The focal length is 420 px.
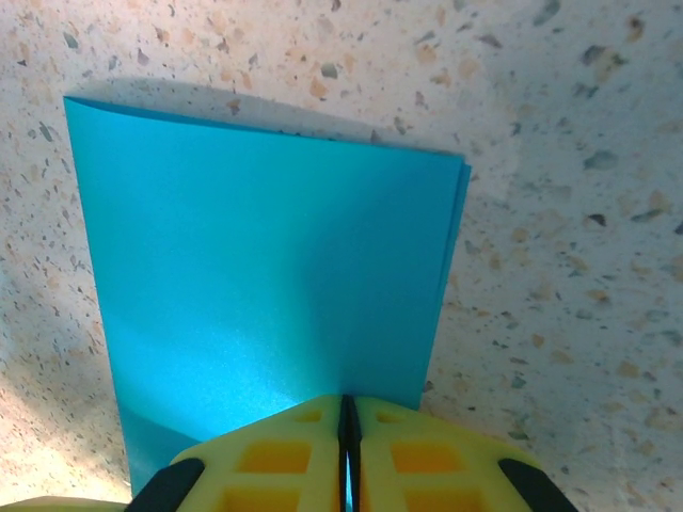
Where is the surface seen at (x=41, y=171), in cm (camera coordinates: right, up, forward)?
(-8.2, 2.4, 11.2)

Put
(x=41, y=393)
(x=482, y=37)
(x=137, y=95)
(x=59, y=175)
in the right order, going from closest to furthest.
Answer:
(x=482, y=37) < (x=137, y=95) < (x=59, y=175) < (x=41, y=393)

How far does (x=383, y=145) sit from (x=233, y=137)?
0.097ft

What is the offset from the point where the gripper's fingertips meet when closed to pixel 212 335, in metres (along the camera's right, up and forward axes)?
(-0.033, 0.016, 0.009)

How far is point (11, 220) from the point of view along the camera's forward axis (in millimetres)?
128

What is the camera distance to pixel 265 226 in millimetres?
83

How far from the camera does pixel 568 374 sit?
0.069 metres

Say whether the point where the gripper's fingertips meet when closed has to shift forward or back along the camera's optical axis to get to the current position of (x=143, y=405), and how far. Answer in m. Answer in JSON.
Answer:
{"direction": "forward", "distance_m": 0.037}

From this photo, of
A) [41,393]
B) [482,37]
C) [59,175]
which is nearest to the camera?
[482,37]

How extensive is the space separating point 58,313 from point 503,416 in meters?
0.137

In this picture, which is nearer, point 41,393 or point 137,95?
point 137,95

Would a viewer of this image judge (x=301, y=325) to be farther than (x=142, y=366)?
No

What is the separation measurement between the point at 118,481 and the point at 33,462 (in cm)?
6.9

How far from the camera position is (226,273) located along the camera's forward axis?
0.302 ft

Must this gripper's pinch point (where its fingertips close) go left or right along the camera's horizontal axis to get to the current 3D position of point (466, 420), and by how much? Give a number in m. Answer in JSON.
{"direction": "right", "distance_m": 0.023}

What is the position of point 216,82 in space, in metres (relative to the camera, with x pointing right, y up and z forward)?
(-0.024, 0.033, 0.078)

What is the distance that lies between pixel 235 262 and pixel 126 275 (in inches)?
1.53

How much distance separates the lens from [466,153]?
63 millimetres

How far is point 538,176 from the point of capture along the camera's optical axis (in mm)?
60

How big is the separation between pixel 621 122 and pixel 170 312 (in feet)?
0.330

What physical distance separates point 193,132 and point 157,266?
0.036 m

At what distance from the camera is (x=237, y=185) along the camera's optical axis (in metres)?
0.082

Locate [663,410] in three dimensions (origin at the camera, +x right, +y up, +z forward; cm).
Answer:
(5.0, -2.3, 6.4)

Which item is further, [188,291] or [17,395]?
[17,395]

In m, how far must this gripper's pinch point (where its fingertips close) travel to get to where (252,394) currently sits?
0.026

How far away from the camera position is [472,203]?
0.066m

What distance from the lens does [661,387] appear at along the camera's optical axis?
0.208ft
